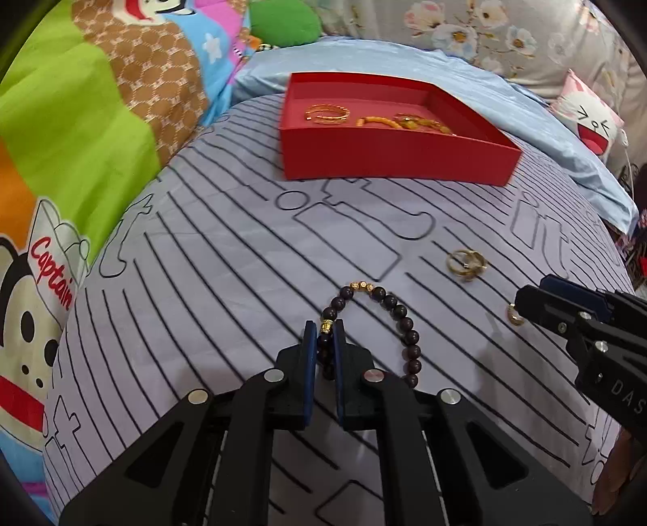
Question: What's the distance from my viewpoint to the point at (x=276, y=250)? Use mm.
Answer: 160mm.

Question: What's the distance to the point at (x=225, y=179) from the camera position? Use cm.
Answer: 20.5cm.

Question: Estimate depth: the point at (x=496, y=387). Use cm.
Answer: 10.6cm.

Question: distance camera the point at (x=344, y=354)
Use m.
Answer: 0.092m.

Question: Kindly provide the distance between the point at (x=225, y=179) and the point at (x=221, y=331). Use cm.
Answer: 14.2cm.

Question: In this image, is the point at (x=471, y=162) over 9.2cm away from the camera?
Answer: Yes.

